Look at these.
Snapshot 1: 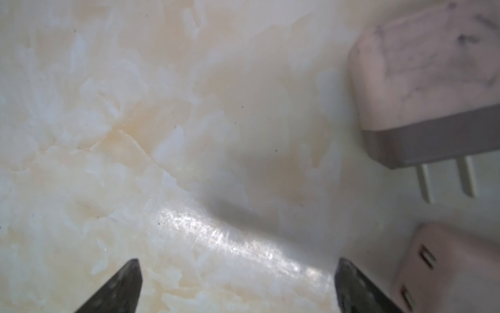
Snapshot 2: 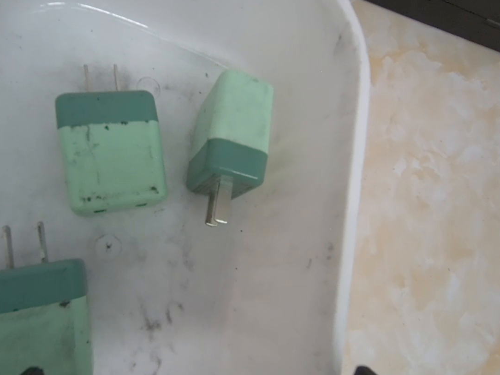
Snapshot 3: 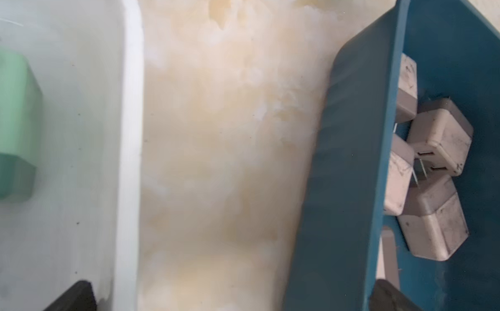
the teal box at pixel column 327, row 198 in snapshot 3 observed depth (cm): 15.6
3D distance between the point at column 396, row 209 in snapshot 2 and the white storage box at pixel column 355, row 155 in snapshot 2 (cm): 11.2
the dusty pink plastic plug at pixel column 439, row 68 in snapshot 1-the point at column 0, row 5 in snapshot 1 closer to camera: dusty pink plastic plug at pixel column 439, row 68 in snapshot 1
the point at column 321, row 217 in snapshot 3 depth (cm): 15.5
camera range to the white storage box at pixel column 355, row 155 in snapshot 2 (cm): 12.1
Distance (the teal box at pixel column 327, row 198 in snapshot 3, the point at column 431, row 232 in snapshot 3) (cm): 9.8
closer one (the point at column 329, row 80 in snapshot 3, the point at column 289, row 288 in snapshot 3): point at column 289, row 288 in snapshot 3
